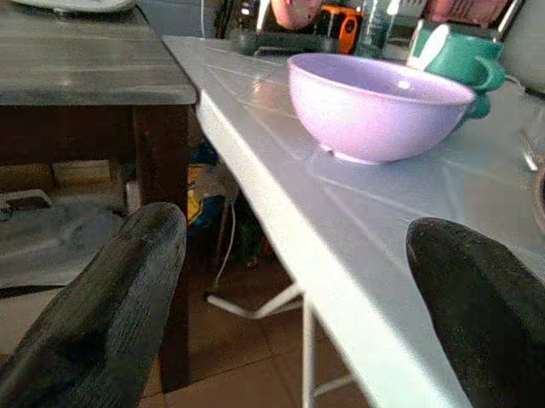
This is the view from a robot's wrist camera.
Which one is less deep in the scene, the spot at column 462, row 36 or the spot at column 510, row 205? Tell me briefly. The closer one is the spot at column 510, row 205.
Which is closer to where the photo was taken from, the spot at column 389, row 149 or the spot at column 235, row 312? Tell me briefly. The spot at column 389, row 149 is nearer the lens.
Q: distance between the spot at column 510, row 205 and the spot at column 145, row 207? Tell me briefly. Straight line: 0.254 m.
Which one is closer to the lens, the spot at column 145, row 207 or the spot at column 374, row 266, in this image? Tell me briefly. The spot at column 145, row 207 is closest.
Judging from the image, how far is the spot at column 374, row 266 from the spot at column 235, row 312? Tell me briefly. Looks like 0.797 m.
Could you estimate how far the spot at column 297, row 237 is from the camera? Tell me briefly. Its depth is about 0.193 m.
